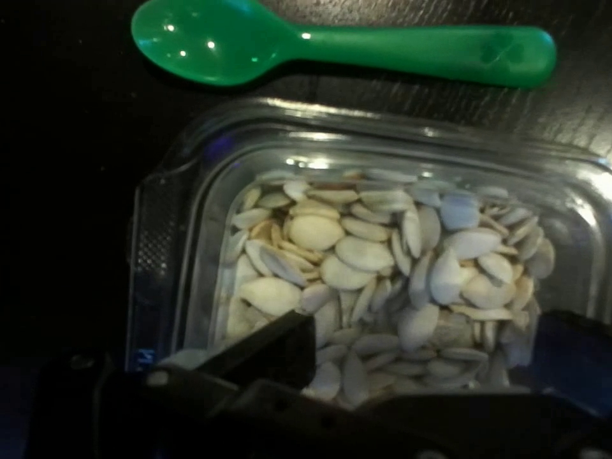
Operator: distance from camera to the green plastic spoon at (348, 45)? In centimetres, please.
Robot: Around 17.8 cm.
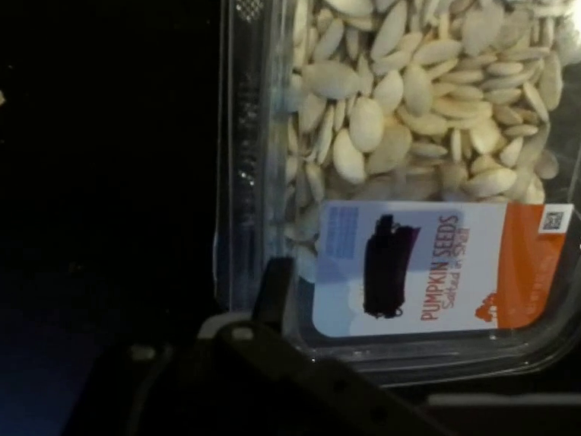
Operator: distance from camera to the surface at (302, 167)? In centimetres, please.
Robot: Around 20.2 cm.
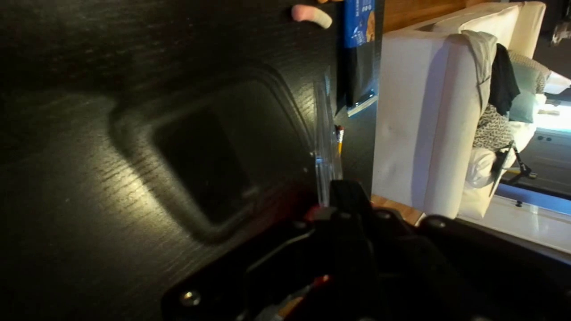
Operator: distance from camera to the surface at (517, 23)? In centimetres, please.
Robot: Around 289.9 cm.
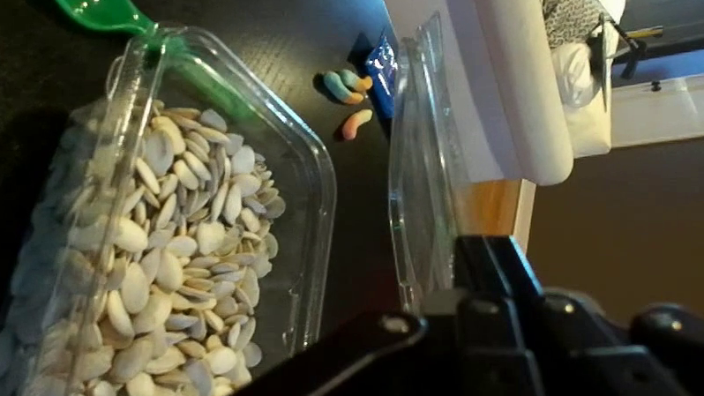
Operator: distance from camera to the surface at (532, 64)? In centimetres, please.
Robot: Around 207.8 cm.
